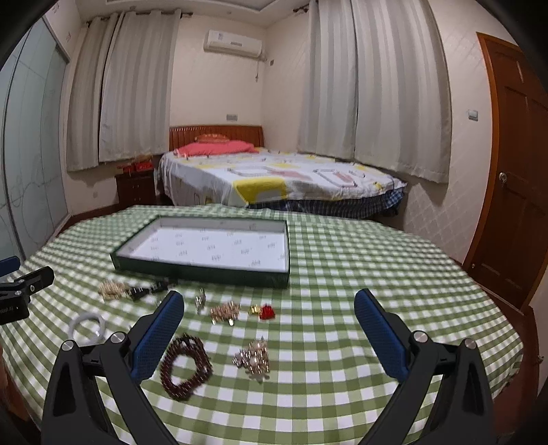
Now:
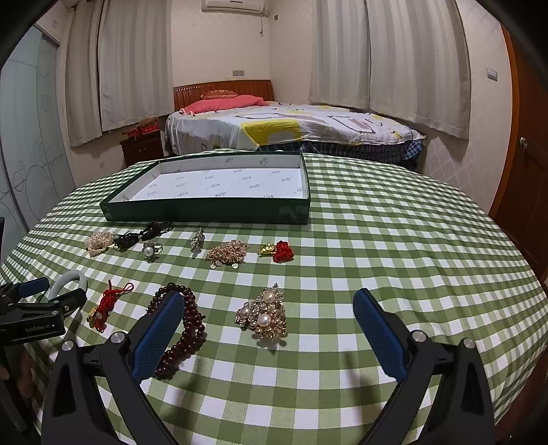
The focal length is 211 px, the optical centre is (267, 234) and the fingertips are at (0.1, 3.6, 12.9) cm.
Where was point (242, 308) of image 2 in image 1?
[238, 353]
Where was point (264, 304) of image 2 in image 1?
[253, 351]
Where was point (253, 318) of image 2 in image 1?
[246, 360]
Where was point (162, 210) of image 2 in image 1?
[169, 270]
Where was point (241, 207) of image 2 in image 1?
[234, 274]
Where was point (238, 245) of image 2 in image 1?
[233, 306]
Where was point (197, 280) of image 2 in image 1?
[203, 331]
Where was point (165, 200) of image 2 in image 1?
[172, 264]
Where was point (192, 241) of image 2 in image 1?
[196, 300]
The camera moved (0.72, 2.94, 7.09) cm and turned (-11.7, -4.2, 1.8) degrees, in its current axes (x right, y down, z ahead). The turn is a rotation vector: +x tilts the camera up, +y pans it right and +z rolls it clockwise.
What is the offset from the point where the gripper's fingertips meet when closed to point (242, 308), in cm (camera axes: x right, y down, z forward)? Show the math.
Same point in image 1: (238, 353)
Lens distortion: too large to triangulate
Depth by eye ≈ 15.6 cm
Right of the camera ≈ -1.9 cm
Down from the camera ≈ 5.7 cm
Offset = (right, down, depth) - fingertips = (-1.9, 5.7, 15.6) - (0.1, 3.6, 12.9) = (-2.0, 2.1, 2.7) cm
Between the fingers? no
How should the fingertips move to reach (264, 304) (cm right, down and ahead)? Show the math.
Same point in image 1: (253, 351)
Lens distortion: too large to triangulate
Depth by eye ≈ 14.8 cm
Right of the camera ≈ -0.2 cm
Down from the camera ≈ 5.1 cm
Offset = (right, down, depth) - fingertips = (-0.2, 5.1, 14.8) - (0.1, 3.6, 12.9) = (-0.3, 1.5, 1.9) cm
Between the fingers? no
